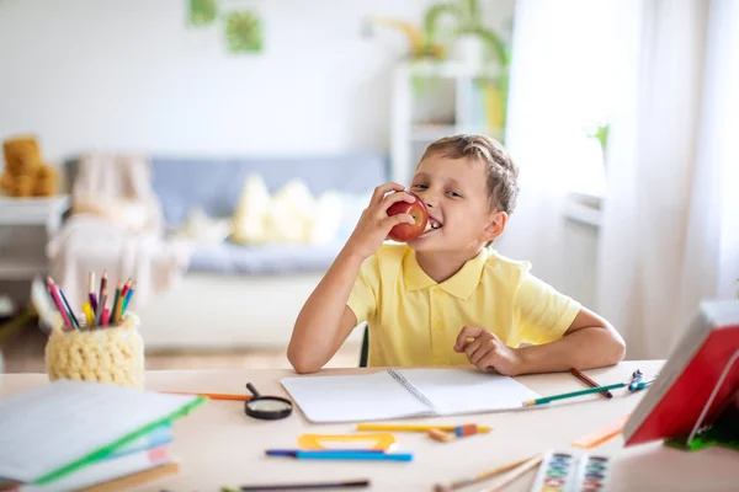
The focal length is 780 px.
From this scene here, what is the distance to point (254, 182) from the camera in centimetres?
446

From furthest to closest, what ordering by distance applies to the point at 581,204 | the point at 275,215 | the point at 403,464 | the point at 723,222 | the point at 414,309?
the point at 275,215
the point at 581,204
the point at 723,222
the point at 414,309
the point at 403,464

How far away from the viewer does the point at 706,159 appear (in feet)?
7.56

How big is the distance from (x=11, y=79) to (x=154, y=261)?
1721 millimetres

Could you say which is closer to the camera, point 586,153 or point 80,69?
point 586,153

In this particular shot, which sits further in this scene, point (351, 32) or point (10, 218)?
point (351, 32)

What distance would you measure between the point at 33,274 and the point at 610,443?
369 cm

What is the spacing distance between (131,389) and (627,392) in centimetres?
73

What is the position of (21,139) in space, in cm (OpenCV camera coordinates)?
(-184, -56, 413)

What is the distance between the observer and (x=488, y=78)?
15.0ft

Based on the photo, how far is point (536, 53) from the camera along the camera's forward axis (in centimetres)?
346

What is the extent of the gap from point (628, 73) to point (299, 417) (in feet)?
7.29

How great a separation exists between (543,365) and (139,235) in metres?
3.08

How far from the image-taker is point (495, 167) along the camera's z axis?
5.02ft

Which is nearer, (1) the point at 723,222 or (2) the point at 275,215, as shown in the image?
(1) the point at 723,222

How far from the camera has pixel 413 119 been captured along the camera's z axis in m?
4.88

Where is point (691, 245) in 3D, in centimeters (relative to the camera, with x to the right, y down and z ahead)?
(97, 0, 235)

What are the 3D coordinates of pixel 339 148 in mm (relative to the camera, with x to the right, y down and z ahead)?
(-189, -614, 4895)

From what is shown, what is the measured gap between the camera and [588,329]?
4.53ft

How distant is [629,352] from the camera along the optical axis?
9.05 ft

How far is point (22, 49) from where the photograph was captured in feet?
15.2

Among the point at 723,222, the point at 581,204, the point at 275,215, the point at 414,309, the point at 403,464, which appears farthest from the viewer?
the point at 275,215

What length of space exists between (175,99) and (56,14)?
2.74 feet
